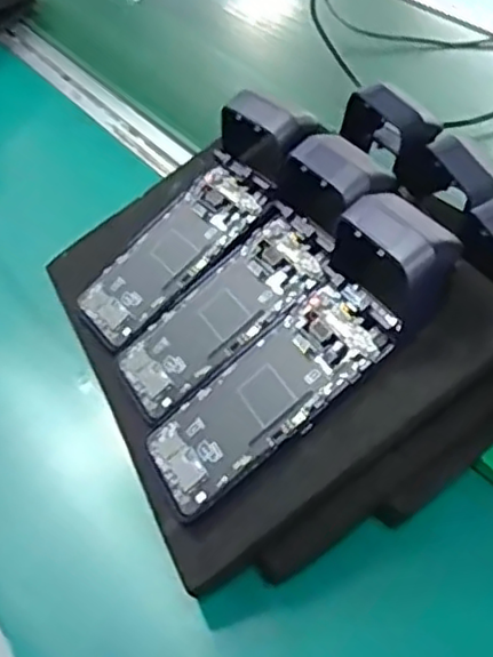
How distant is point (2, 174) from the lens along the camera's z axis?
0.899 meters

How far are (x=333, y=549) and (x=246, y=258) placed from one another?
20.8 cm

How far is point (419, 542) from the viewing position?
0.447m

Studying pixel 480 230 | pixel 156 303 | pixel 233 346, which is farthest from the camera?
pixel 156 303

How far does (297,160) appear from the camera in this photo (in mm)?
500

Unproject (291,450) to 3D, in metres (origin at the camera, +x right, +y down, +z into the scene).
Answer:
(0.027, 0.071, 0.421)

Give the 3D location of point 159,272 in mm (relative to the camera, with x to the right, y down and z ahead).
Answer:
(-62, -41, 567)

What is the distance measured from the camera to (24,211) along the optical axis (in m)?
0.893

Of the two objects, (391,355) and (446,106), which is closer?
(391,355)

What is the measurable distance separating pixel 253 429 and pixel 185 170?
0.943 ft

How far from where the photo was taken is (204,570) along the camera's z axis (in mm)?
410

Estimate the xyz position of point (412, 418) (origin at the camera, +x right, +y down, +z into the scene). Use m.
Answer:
(0.095, 0.052, 0.405)

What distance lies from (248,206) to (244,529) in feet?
0.832

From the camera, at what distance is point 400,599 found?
453 mm

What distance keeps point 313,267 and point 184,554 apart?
0.201m

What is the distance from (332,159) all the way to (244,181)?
0.105 metres

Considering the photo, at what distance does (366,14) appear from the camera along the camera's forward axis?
4.589ft

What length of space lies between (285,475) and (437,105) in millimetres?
618

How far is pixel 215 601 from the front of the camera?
0.433 m

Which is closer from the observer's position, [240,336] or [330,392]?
[330,392]

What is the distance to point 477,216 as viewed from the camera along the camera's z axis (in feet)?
1.472

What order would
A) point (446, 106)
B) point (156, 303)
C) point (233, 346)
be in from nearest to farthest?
point (233, 346) < point (156, 303) < point (446, 106)

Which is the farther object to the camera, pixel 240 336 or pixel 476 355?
pixel 240 336
